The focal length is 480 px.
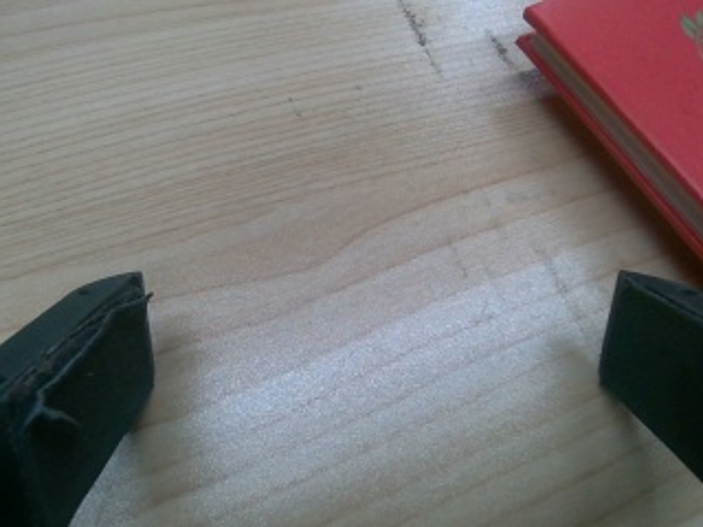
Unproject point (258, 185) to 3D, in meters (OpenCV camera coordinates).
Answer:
(-0.023, -0.019, 0.117)

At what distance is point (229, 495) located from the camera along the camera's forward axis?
0.09 metres

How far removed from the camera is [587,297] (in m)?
0.11

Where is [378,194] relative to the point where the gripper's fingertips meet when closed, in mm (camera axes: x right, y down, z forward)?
(4, -24, 4)

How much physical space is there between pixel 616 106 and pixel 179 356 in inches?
4.25

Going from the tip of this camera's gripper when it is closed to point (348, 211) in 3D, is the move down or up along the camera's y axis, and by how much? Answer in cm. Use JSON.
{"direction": "up", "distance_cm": 2.0}

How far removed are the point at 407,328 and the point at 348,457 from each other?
0.03 meters

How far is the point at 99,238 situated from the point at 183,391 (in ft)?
0.14

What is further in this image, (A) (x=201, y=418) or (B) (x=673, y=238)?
(B) (x=673, y=238)

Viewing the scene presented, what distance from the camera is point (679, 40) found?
0.11m

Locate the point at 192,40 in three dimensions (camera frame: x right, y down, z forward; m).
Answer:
(-0.048, -0.067, 0.140)

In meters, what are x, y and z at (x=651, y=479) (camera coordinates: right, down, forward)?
(0.055, 0.040, 0.091)

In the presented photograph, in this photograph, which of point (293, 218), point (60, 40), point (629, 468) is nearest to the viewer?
point (629, 468)

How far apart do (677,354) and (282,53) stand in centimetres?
12.1

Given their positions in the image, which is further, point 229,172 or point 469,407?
point 229,172

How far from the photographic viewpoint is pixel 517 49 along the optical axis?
5.61 inches

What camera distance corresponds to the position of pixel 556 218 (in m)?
0.12

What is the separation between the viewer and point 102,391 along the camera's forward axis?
0.215 feet

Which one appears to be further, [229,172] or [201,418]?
[229,172]

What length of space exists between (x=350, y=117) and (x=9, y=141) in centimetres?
9.1

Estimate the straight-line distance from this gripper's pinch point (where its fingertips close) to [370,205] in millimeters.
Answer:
22

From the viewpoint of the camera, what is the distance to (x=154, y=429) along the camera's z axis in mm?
91

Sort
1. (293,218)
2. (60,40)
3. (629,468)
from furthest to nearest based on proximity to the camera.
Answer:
(60,40)
(293,218)
(629,468)

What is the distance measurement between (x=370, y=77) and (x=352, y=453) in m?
0.10

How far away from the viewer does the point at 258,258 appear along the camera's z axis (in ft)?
0.36

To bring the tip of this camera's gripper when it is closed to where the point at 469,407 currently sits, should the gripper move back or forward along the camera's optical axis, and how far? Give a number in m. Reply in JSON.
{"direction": "back", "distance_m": 0.018}

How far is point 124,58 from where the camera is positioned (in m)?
0.14
